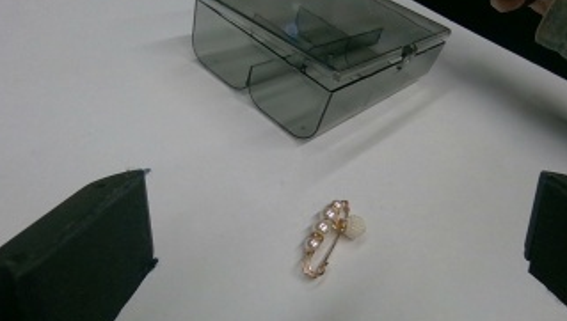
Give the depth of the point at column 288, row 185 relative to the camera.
223mm
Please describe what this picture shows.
A gold-coloured safety-pin brooch with pearl-like beads lies on a white surface between two dark gripper jaws, with a translucent grey plastic container behind it.
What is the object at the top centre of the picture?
It is a translucent, smoky grey plastic container.
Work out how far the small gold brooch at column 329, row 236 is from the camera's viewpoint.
197mm
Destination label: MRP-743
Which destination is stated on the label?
The stated destination is MRP-743.
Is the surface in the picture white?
Yes, it is.
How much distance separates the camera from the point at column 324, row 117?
243mm
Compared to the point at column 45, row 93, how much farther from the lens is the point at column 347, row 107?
36mm
